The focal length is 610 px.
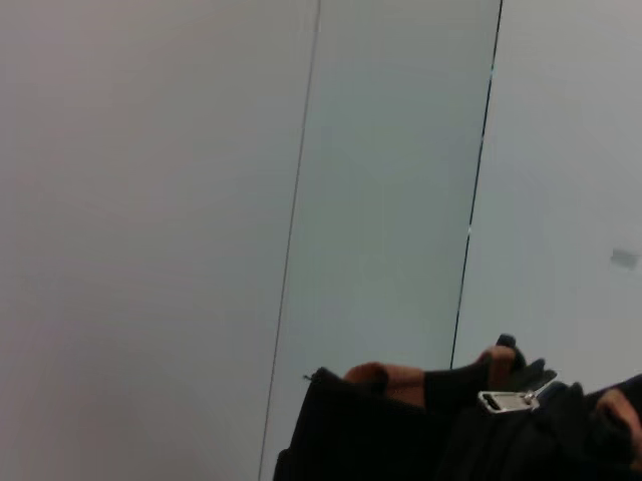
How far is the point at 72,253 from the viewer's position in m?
0.405

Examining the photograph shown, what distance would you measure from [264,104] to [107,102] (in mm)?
148

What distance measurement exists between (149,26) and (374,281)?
1.241 ft

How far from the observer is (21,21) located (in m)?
0.364

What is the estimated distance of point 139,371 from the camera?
459mm

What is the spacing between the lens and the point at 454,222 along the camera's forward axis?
833 millimetres

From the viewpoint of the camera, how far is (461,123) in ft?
2.647

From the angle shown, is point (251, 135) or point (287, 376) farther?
point (287, 376)

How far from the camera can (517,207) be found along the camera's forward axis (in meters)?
0.833

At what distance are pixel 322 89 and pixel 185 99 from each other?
16.4cm

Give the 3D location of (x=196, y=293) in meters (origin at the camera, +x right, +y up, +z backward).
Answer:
(-0.095, -0.040, -0.490)

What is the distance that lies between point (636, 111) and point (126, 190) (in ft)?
2.042

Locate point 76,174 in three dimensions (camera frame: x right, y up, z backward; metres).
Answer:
(-0.154, 0.045, -0.400)

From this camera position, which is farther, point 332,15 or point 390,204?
point 390,204

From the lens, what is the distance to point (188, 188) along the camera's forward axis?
47.0 cm

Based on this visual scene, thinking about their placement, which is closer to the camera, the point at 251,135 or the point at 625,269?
the point at 251,135

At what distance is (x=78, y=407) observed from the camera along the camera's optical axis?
424 mm

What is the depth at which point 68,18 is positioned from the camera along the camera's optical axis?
0.383 meters

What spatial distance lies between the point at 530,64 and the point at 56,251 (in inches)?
26.29

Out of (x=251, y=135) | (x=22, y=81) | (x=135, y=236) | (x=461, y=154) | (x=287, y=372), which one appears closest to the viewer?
(x=22, y=81)

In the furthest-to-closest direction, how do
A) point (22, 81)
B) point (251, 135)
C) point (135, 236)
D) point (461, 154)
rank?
1. point (461, 154)
2. point (251, 135)
3. point (135, 236)
4. point (22, 81)

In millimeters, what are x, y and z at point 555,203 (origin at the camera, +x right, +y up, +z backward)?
(315, 51, -804)

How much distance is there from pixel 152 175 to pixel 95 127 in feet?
0.178
